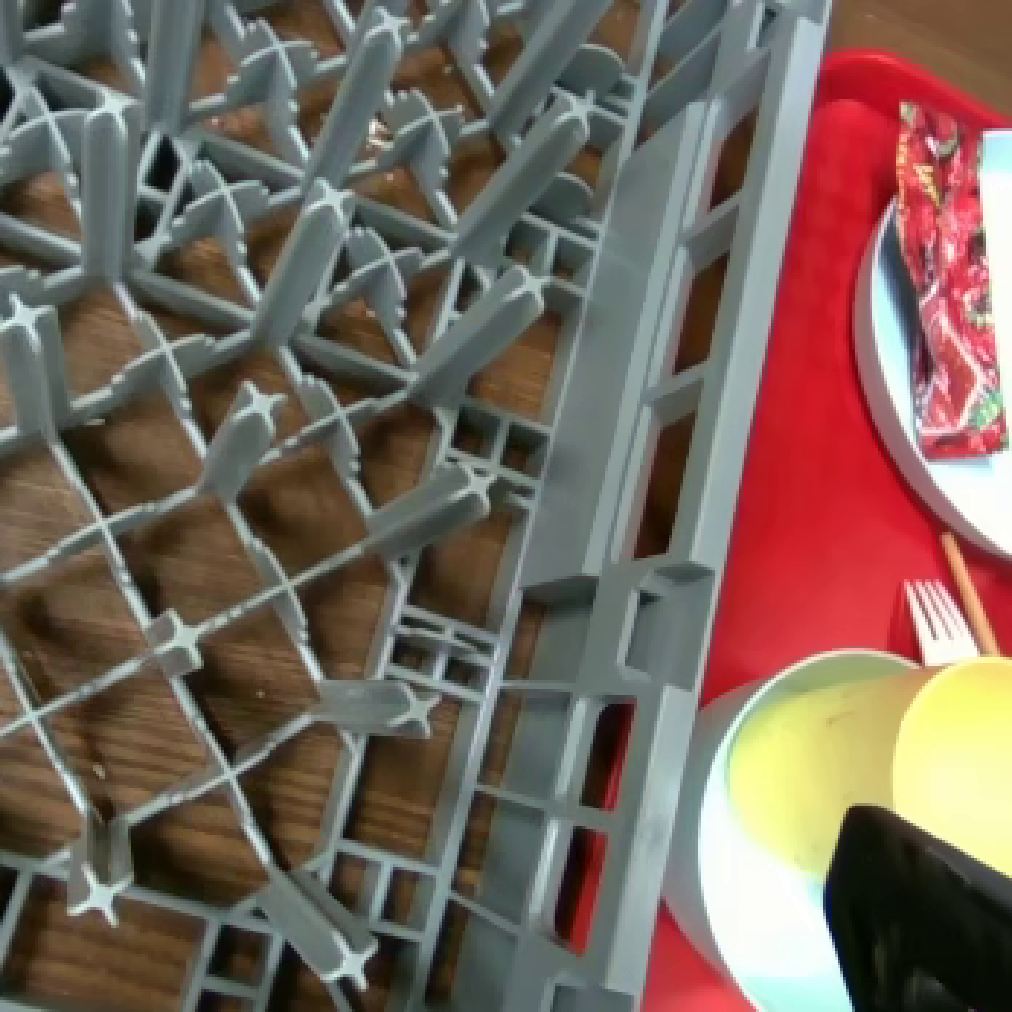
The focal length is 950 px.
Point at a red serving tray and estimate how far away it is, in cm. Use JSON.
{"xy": [836, 527], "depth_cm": 35.0}
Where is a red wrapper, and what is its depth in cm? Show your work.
Location: (937, 146)
Edges: (933, 112), (962, 454)
Size in the image = sqrt((962 - 933)^2 + (454 - 112)^2) = 343 px
Actual size: about 13.0 cm
Distance = focal length * actual size / size in the image = 950 * 13.0 / 343 = 36.0 cm
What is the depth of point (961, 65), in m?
0.41
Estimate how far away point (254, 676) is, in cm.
28.5
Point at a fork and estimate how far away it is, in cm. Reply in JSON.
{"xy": [943, 638], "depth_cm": 34.7}
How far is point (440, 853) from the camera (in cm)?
27.8
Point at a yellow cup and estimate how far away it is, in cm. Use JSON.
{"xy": [964, 745], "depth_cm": 24.5}
